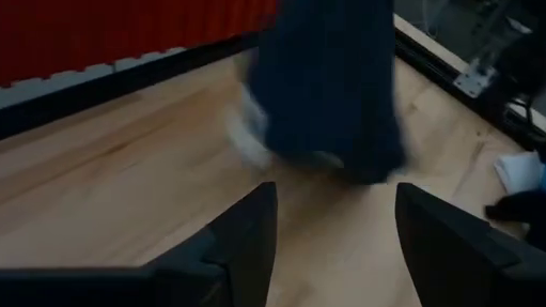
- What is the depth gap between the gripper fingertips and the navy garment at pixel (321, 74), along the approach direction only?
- Roughly 19.3cm.
